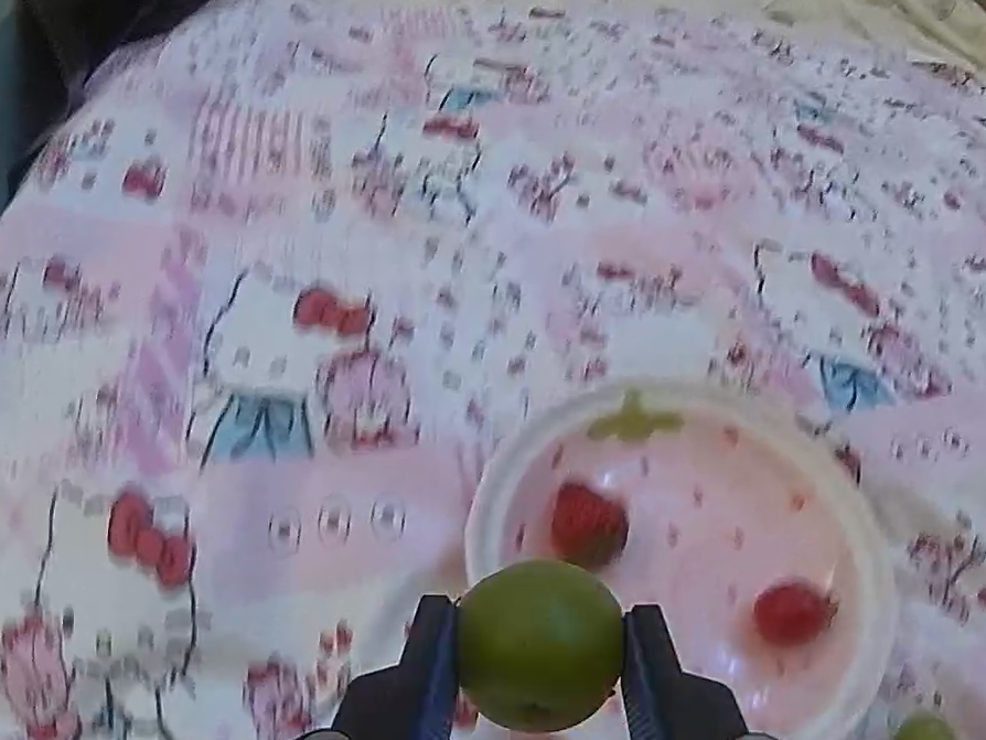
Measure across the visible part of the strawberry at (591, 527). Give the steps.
Actual size ≈ 3.5 cm
Endpoints: (549, 512), (626, 541)
Size in the image = √((626 - 549)² + (541 - 512)²) = 82 px
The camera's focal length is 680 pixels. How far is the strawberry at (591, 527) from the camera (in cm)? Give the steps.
Distance = focal length × actual size / size in the image = 680 × 3.5 / 82 = 29.0 cm
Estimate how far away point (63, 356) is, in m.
0.274
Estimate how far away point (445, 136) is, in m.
0.457
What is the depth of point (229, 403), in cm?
29.0
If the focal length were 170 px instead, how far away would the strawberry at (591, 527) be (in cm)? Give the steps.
Distance = focal length × actual size / size in the image = 170 × 3.5 / 82 = 7.3 cm
